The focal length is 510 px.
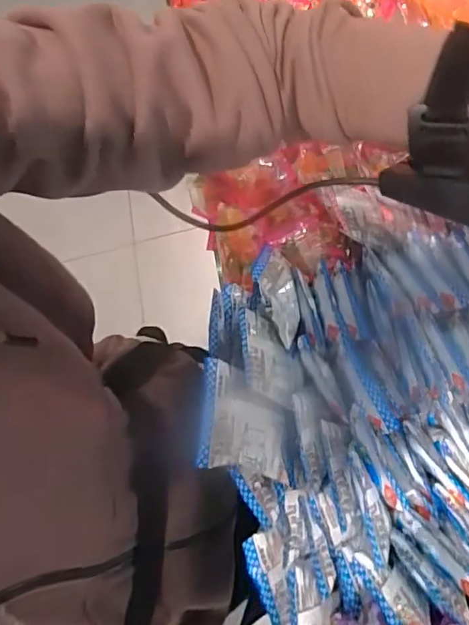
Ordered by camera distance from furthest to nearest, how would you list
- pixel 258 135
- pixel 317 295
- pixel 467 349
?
1. pixel 317 295
2. pixel 467 349
3. pixel 258 135

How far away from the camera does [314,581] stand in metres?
0.41

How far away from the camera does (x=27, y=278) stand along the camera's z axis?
30.5 centimetres

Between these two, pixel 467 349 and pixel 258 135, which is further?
pixel 467 349

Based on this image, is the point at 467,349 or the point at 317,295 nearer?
the point at 467,349

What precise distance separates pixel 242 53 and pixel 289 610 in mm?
374

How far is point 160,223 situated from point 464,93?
4.631 ft

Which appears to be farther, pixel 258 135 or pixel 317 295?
pixel 317 295

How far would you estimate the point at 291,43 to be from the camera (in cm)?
23.9

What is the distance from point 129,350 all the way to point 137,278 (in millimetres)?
1186

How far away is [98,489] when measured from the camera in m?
0.35

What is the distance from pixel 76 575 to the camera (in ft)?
1.08

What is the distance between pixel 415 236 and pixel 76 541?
300mm

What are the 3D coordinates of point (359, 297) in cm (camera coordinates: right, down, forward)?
(11.3, -1.7, 44.2)

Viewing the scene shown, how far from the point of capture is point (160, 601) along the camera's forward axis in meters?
0.43

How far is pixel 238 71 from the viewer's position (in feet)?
0.77

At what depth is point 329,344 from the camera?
45.7cm

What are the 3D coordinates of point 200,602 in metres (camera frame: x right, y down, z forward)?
(-0.015, 0.211, 0.463)

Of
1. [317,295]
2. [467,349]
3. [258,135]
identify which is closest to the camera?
[258,135]

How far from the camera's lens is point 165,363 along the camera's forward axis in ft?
1.67

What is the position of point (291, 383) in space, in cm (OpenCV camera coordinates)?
(5.2, 5.0, 43.0)

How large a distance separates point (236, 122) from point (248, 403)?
0.739 feet

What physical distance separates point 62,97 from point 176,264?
4.726ft
